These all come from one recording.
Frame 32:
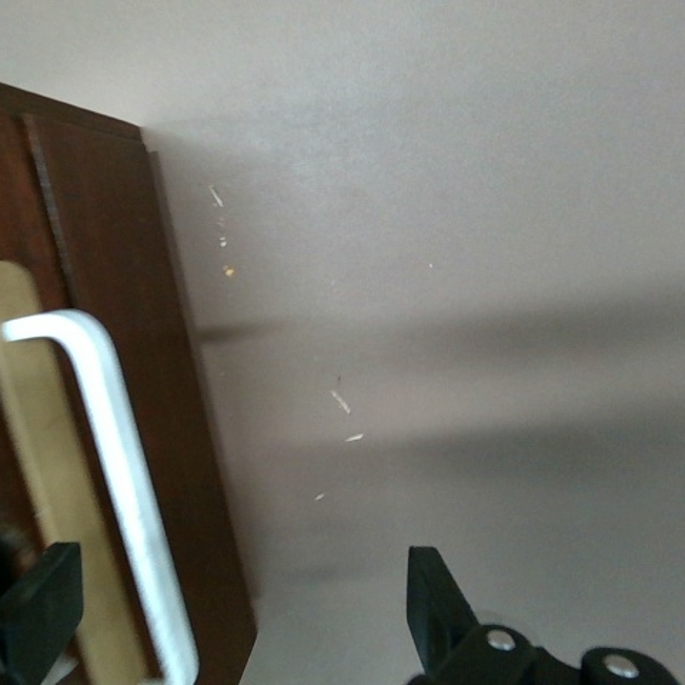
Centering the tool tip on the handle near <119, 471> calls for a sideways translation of 4.6 centimetres left.
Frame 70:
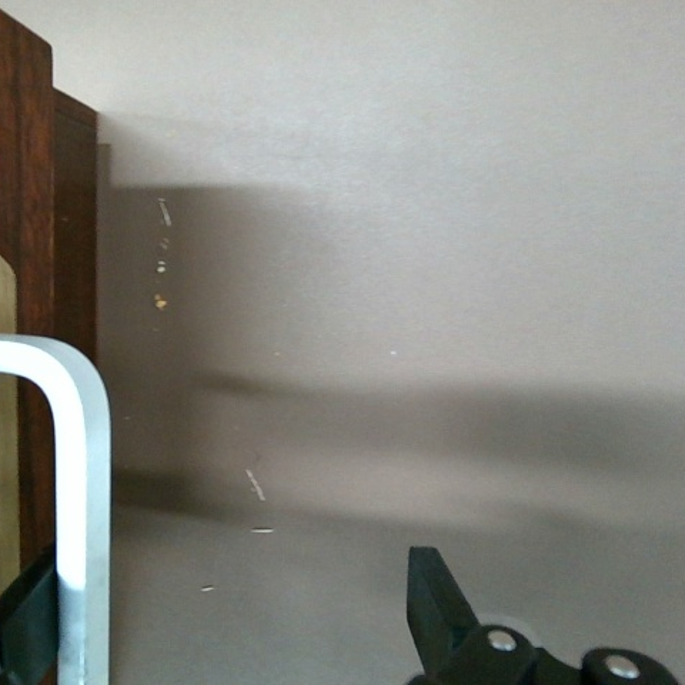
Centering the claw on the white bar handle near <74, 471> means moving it 3.6 centimetres left and 3.8 centimetres up.
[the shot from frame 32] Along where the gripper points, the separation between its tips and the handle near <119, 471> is 3.0 centimetres.
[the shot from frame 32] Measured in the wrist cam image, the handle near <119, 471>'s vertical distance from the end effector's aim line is 1.7 centimetres up.
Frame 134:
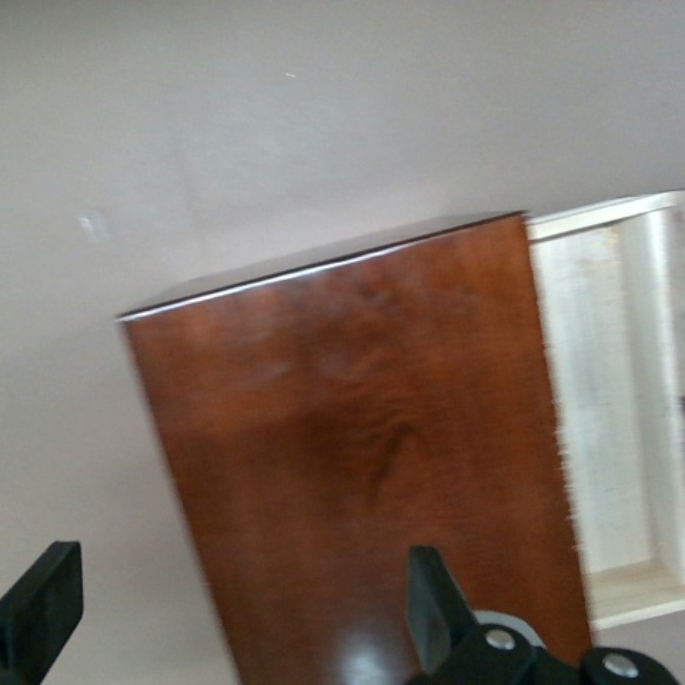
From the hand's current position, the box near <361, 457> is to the right.
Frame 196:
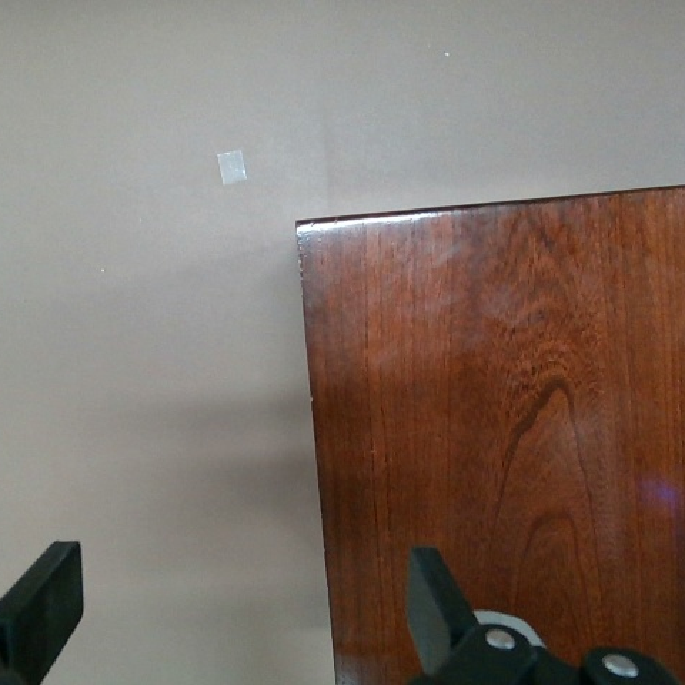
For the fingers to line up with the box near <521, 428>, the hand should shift 16.4 centimetres right.
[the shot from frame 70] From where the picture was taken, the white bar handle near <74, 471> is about 12.5 centimetres away.
